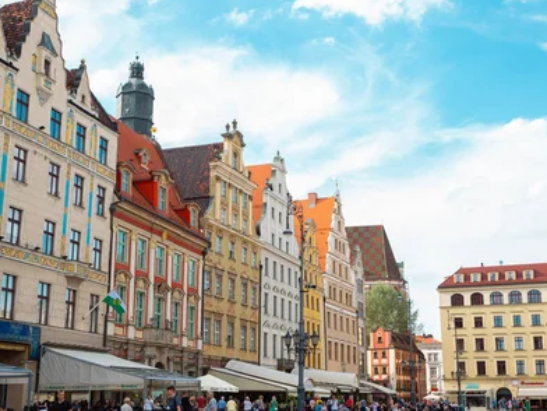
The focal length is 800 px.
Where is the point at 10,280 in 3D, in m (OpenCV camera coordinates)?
(-11.14, 3.16, 34.09)

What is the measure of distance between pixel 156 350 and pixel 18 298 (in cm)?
1210

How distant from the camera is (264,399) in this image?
59.9 meters

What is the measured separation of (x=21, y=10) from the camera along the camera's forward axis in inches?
1513

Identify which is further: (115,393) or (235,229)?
(235,229)

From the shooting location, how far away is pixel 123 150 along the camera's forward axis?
48105 millimetres

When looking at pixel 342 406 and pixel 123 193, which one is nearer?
pixel 123 193

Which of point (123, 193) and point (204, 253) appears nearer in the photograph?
point (123, 193)

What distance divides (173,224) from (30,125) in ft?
43.8

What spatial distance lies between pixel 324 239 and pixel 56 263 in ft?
143

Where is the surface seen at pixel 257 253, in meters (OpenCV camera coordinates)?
(-1.21, 3.65, 60.60)

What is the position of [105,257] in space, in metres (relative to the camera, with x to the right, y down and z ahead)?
(-8.65, 2.69, 41.32)

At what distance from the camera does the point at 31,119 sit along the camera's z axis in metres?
36.2

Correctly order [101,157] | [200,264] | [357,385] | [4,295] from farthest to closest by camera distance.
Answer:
[357,385], [200,264], [101,157], [4,295]

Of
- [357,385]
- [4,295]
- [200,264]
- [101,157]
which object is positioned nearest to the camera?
[4,295]

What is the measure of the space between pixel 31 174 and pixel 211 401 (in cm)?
1493

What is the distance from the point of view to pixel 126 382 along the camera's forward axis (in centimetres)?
3466

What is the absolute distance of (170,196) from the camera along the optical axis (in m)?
50.9

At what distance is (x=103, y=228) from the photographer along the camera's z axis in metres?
41.4

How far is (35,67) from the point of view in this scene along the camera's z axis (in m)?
37.0

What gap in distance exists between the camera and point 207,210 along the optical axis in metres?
53.0

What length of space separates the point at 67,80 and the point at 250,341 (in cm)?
2547

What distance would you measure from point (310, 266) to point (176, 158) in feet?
66.2
